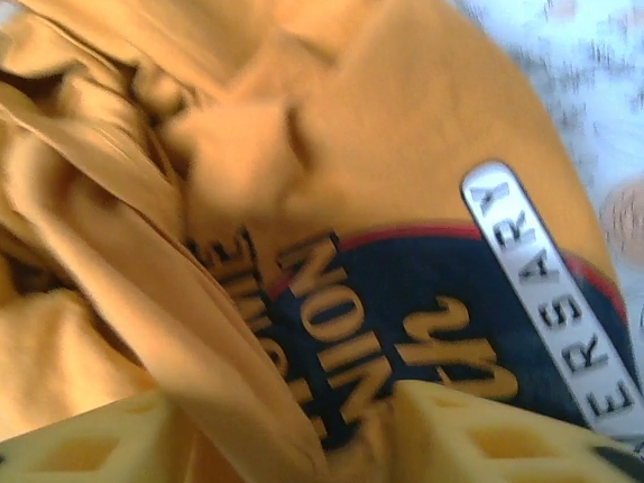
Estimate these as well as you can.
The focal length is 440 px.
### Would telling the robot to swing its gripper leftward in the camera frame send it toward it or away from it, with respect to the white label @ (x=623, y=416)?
Away from it.

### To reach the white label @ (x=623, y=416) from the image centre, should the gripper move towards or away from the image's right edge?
Towards.

